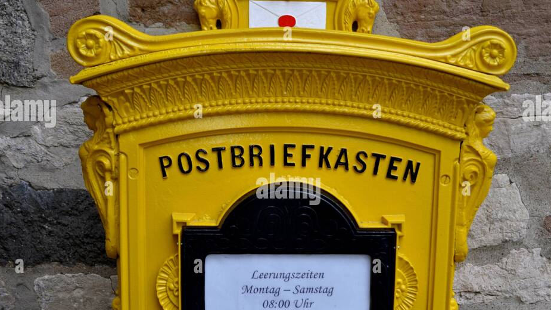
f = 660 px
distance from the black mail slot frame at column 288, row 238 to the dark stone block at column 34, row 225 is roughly 407 mm
